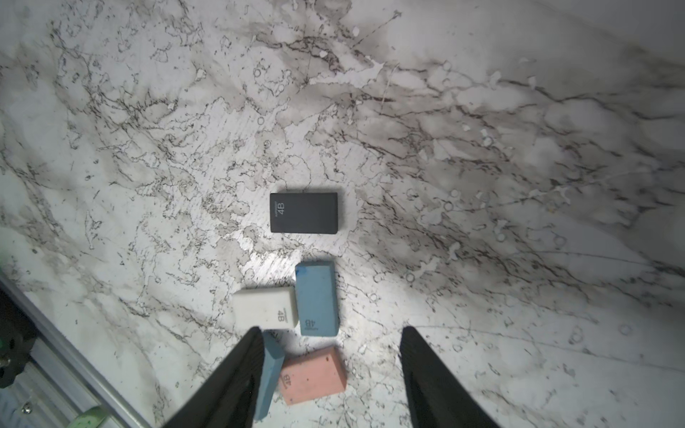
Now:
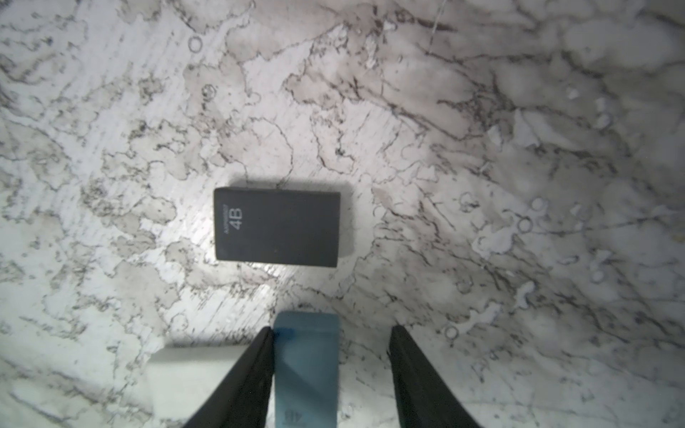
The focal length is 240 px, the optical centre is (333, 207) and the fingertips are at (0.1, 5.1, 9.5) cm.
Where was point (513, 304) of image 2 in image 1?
[448, 257]
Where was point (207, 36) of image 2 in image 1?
[266, 116]
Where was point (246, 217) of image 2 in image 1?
[286, 207]
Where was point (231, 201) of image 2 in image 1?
[278, 199]
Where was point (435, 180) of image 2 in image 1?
[391, 182]
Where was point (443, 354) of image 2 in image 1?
[406, 292]
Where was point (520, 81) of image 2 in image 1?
[434, 123]
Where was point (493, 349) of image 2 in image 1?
[438, 288]
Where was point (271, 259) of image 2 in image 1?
[299, 230]
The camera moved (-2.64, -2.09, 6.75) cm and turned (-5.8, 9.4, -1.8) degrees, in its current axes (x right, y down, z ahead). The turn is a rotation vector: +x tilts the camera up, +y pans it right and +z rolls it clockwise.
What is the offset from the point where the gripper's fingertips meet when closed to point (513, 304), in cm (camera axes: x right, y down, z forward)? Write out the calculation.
Same point in image 1: (448, 257)
Lens distortion: small
Corrected for the turn = (448, 257) rotated by (5.8, -9.4, 1.8) degrees = (400, 233)
Disparity in x = 400 − 513 = -113 px
Pixels from centre = 400 − 333 = 67 px
Depth = (focal length × move right − pixels from centre × move ahead) ÷ disparity = (240 × (-2.64) − 67 × 6.75) ÷ (-113) = (-633.6 − 452.25) ÷ (-113) = -1085.85 ÷ (-113) = 9.6 cm
Right of the camera ≈ 7.2 cm
Down from the camera ≈ 3.7 cm
From the fingertips = (right, down, depth) − fingertips = (7.2, 3.7, 9.6) − (0.1, 5.1, 9.5) = (7.1, -1.4, 0.1) cm
Between the fingers? no
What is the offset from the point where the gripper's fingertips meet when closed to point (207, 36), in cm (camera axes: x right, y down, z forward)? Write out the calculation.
Same point in image 1: (266, 116)
Lens distortion: small
Corrected for the turn = (266, 116) rotated by (5.8, -9.4, 1.8) degrees = (220, 77)
Disparity in y = 77 − 36 = 41 px
Pixels from centre = 77 − 207 = -130 px
Depth = (focal length × move down − pixels from centre × move ahead) ÷ disparity = (240 × (-2.09) − (-130) × 6.75) ÷ 41 = (-501.6 − (-877.5)) ÷ 41 = 375.9 ÷ 41 = 9.2 cm
Right of the camera ≈ -4.8 cm
Down from the camera ≈ -6.1 cm
From the fingertips = (right, down, depth) − fingertips = (-4.8, -6.1, 9.2) − (0.1, 5.1, 9.5) = (-4.9, -11.2, -0.3) cm
Between the fingers? no
